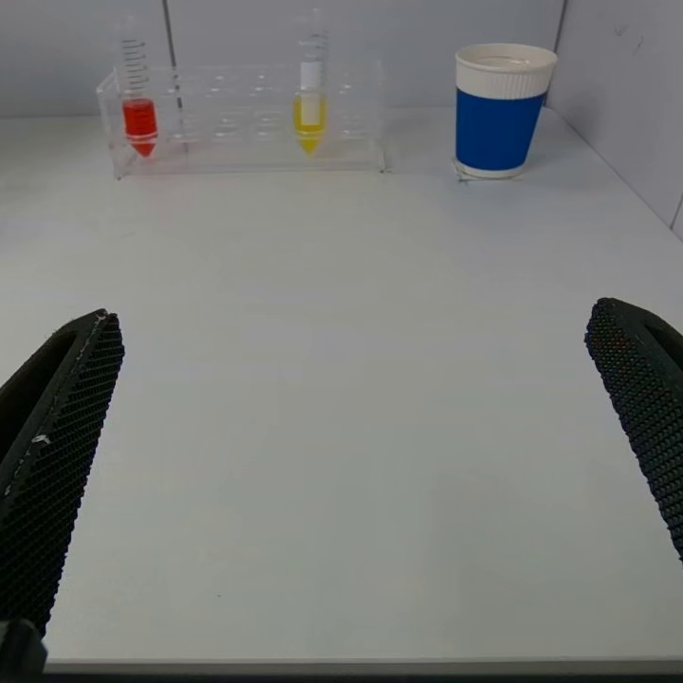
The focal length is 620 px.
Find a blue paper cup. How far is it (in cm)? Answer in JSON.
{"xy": [503, 74], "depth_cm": 45.5}
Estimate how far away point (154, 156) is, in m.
0.55
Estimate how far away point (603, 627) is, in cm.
21.6
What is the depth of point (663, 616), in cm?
21.9
